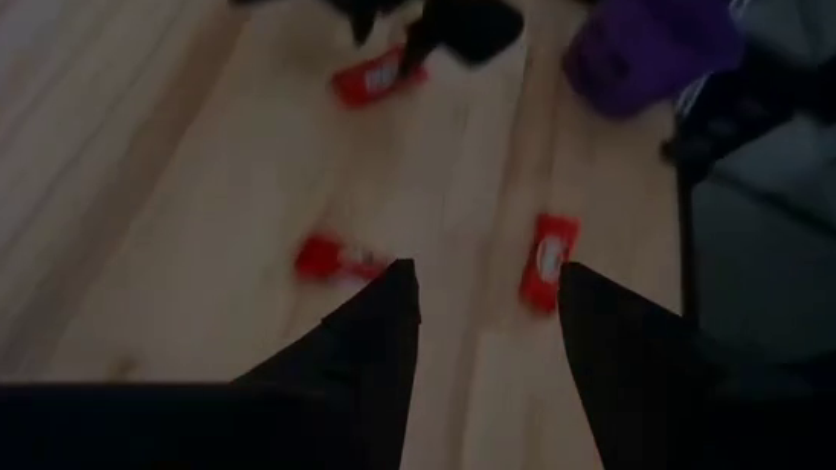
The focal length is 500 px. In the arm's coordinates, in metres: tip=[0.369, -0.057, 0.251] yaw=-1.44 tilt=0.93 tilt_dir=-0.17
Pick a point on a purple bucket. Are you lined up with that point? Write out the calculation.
Purple bucket: pixel (658, 37)
Going straight down, the gripper lands at: (323, 417)
Offset right in the image ≈ 0.233 m
Offset up in the image ≈ 0.304 m
Image right, in the arm's axes = (cos(yaw), sin(yaw)) = (cos(-1.44), sin(-1.44)) = (0.130, -0.991)
Image up, in the arm's axes = (-sin(yaw), cos(yaw)) = (0.991, 0.130)
Move = offset right * image right + offset up * image up = 0.233 * (0.130, -0.991) + 0.304 * (0.991, 0.130) = (0.332, -0.191) m
New position = tip + move = (0.369, -0.057) + (0.332, -0.191) = (0.701, -0.248) m
Distance to move = sqrt(0.332^2 + (-0.191)^2) = 0.383 m
Lined up (within 0.02 m)? 0.383 >= 0.02, so no
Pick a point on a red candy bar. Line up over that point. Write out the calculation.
Red candy bar: pixel (557, 229)
Going straight down, the gripper lands at: (323, 417)
Offset right in the image ≈ 0.179 m
Offset up in the image ≈ 0.157 m
Image right, in the arm's axes = (cos(yaw), sin(yaw)) = (cos(-1.44), sin(-1.44)) = (0.130, -0.991)
Image up, in the arm's axes = (-sin(yaw), cos(yaw)) = (0.991, 0.130)
Move = offset right * image right + offset up * image up = 0.179 * (0.130, -0.991) + 0.157 * (0.991, 0.130) = (0.179, -0.157) m
New position = tip + move = (0.369, -0.057) + (0.179, -0.157) = (0.548, -0.214) m
Distance to move = sqrt(0.179^2 + (-0.157)^2) = 0.238 m
Lined up already (within 0.02 m)? 0.238 >= 0.02, so no
